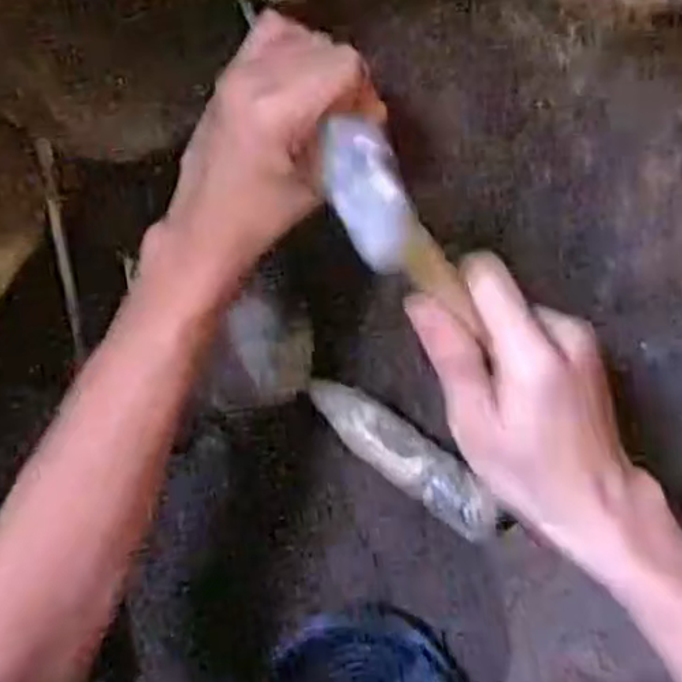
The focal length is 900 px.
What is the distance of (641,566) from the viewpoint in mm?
400

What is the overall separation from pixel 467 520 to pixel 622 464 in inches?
6.48

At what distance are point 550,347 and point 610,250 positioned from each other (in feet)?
0.560

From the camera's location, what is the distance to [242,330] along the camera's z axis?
0.606 meters

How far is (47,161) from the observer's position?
506 mm

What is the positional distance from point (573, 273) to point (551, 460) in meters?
0.182

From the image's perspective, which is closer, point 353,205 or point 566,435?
point 353,205

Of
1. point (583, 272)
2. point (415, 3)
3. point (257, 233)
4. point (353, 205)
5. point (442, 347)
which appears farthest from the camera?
point (583, 272)

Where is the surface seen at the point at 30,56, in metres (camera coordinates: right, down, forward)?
(-0.168, -0.154, 0.485)

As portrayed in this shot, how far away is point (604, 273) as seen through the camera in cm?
52.6

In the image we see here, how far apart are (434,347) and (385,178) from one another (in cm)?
8.5

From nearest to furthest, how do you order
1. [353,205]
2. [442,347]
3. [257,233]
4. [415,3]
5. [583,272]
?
[353,205] < [442,347] < [257,233] < [415,3] < [583,272]

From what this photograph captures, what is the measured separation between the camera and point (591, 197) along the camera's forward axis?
51.8cm

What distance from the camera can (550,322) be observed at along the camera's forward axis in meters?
0.385

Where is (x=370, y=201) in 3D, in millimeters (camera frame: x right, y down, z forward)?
(10, -49, 317)

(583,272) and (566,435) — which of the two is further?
(583,272)

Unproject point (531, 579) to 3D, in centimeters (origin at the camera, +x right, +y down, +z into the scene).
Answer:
(12.8, 16.0, 61.0)

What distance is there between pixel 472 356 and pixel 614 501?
0.311 feet

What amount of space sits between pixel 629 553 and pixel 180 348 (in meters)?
0.222

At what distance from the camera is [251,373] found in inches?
23.87

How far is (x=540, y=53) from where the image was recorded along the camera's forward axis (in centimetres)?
50.0

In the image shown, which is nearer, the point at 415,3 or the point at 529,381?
the point at 529,381

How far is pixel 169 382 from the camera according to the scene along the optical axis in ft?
1.360
